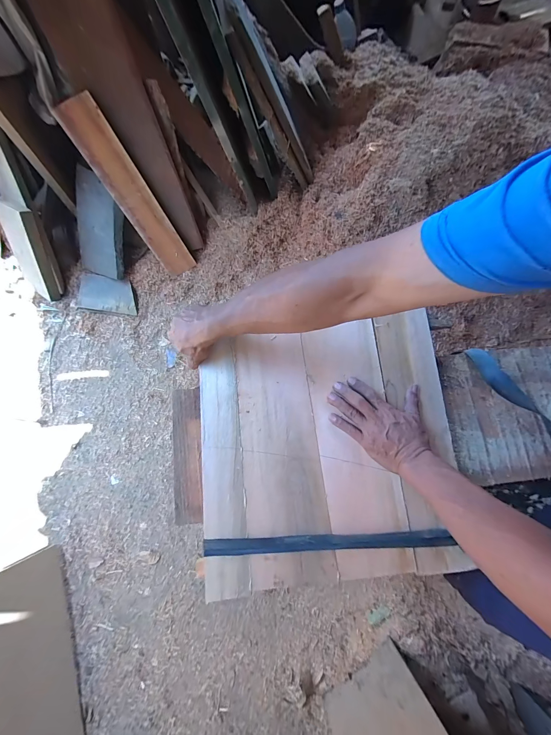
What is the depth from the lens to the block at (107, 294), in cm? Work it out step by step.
Edges: (77, 294), (136, 303)
Actual size across the line of sight ~ 22.2 cm
Size in pixels = sqrt((136 - 77)**2 + (303 - 294)**2) = 60 px
Focal length ~ 290 px
Distance = focal length * actual size / size in pixels = 290 * 22.2 / 60 = 107.3 cm
